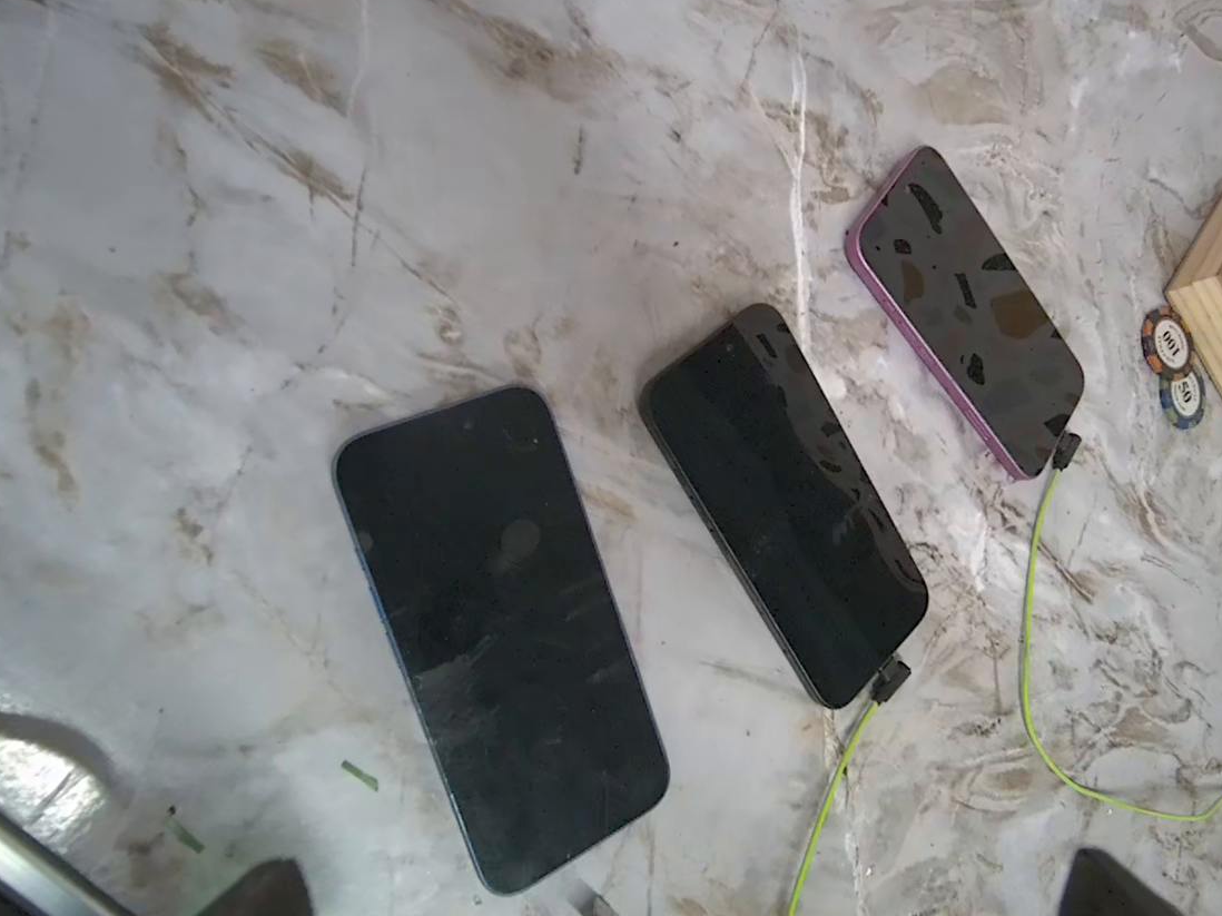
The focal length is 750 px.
what length is the black-edged phone seen at (779, 504)
No need to be exact. Tell me briefly. Roughly 15 centimeters.
depth of the black-edged phone seen at (779, 504)
No need to be exact. Answer in a sentence. That's 29 centimeters.
